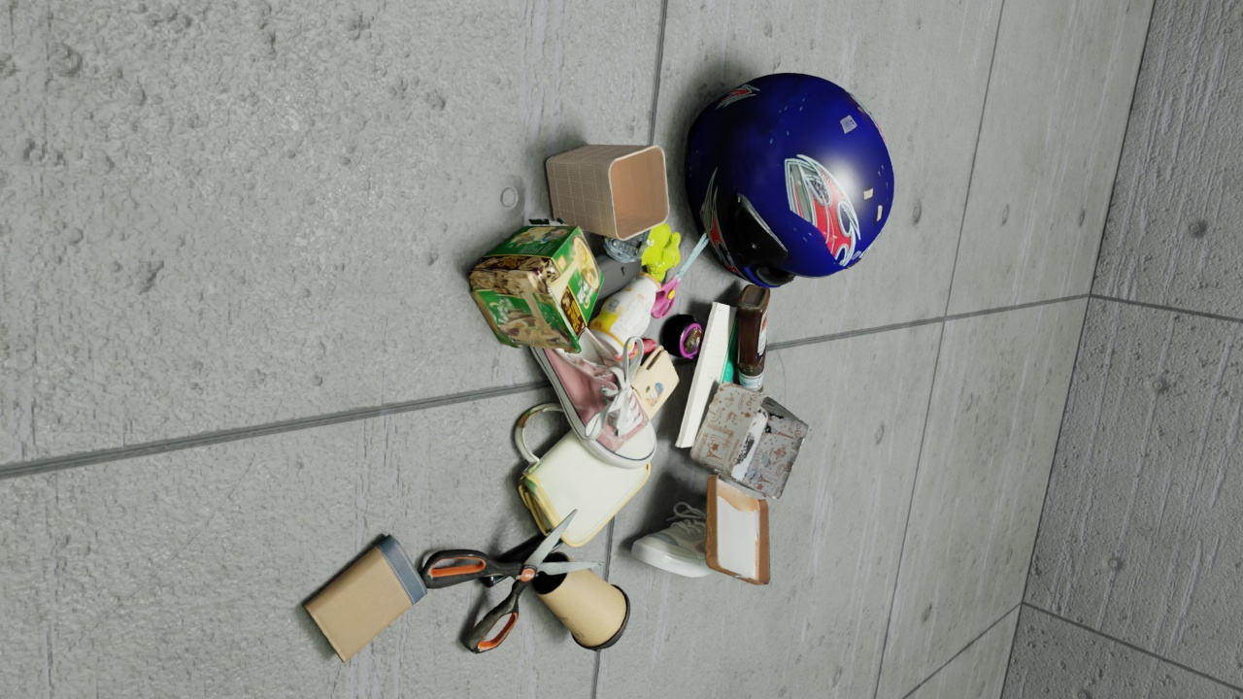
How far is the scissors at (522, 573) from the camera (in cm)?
105.5
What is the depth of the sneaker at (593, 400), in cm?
106.3
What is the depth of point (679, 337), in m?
1.212
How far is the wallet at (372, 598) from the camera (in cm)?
94.8
